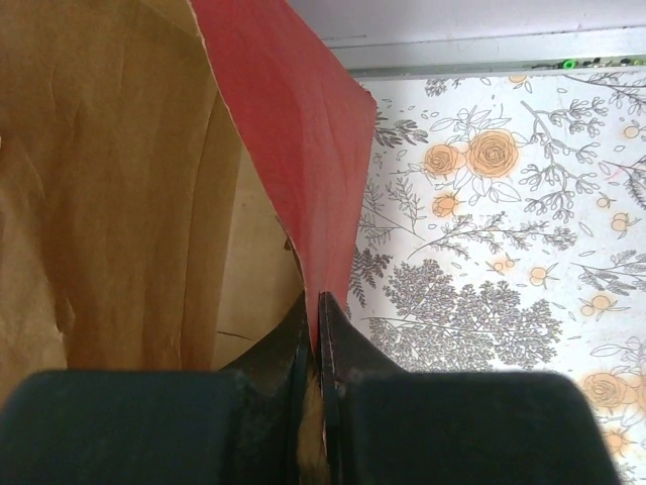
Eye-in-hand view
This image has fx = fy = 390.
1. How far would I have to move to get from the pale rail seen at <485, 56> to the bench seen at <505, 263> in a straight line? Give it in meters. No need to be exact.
0.17 m
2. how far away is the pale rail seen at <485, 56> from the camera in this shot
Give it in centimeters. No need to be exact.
33 cm
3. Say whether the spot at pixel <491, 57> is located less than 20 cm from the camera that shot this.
no
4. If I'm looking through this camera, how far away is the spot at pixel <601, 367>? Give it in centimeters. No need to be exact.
30 cm
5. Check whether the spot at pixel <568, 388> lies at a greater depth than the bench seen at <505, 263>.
no
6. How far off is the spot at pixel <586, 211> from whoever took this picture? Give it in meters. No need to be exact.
0.30 m
